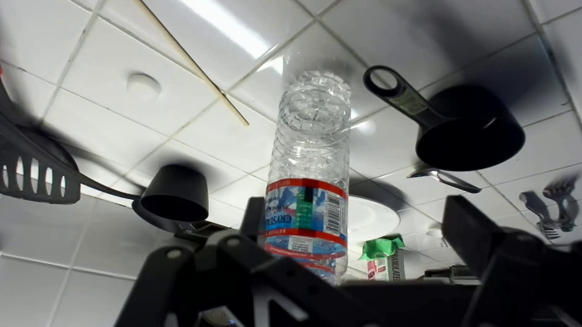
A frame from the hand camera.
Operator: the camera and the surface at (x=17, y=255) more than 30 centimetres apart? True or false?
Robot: true
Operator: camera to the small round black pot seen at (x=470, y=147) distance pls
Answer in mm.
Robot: The camera is 315 millimetres from the small round black pot seen at (x=470, y=147).
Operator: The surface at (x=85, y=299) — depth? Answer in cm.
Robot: Around 49.0 centimetres.
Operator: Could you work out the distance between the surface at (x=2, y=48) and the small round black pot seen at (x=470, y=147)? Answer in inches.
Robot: Somewhere around 16.3 inches.
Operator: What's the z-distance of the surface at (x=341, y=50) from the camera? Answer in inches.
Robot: It's 10.0 inches away.
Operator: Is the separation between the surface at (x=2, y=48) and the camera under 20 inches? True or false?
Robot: true
